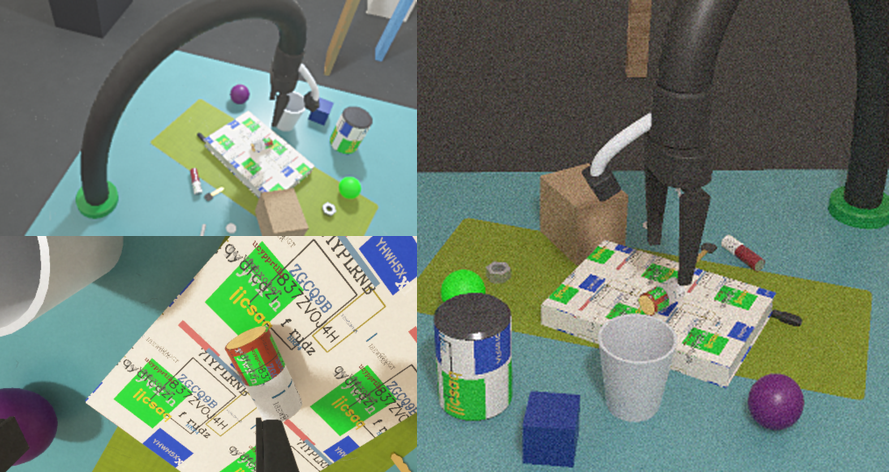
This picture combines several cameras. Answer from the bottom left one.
From the lens, the book @ [338, 319] is about 15.5 cm away.
The estimated depth of the ball @ [18, 405] from the camera is 21.2 cm.
Seen from the camera, the battery @ [265, 373] lies at a depth of 14.7 cm.
The depth of the spot at [279, 417] is 15.5 cm.
Straight-line distance, the book @ [338, 319] to the ball @ [18, 405]: 21.3 cm.
From the camera's viewpoint, the closer of the spot at [22, 395] and the spot at [244, 237] is the spot at [244, 237].
Taking depth into account, the battery @ [265, 373] and the spot at [336, 401] are 6.2 cm apart.
The distance from the spot at [232, 328] to the spot at [22, 395] is 15.8 cm.
